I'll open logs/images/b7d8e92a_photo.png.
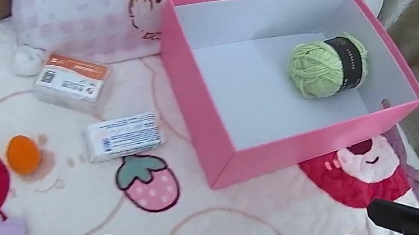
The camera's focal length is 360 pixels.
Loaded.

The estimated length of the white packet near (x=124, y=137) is 8 cm.
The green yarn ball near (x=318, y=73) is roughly 7 cm across.
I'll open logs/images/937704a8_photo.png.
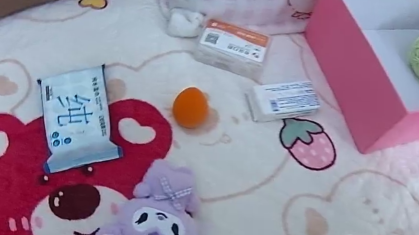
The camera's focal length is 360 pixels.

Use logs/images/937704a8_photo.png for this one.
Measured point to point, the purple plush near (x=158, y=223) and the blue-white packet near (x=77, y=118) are 15 cm apart.
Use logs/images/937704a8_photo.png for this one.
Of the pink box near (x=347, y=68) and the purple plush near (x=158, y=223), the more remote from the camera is the pink box.
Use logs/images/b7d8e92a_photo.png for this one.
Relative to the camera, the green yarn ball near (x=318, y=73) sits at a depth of 45 cm.
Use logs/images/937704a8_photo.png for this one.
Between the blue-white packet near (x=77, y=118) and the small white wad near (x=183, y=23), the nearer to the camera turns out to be the blue-white packet.
